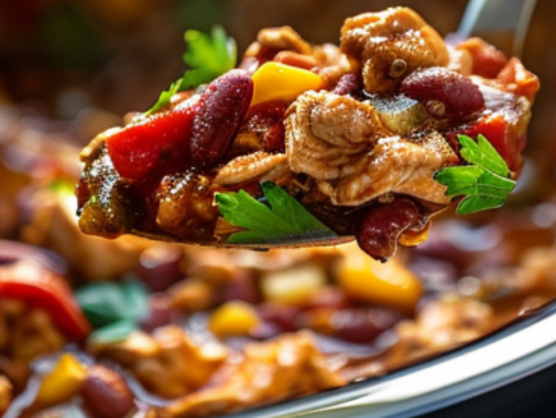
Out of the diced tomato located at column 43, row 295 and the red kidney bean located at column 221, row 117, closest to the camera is the red kidney bean.
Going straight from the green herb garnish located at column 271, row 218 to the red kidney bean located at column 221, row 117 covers 2.0 centimetres.
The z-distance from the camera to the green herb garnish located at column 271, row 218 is 40.3 centimetres.
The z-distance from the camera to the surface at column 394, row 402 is 33.9 centimetres.
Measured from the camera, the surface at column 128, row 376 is 45.6 centimetres away.
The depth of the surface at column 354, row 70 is 41.4 centimetres.
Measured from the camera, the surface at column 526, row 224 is 51.8 centimetres away.
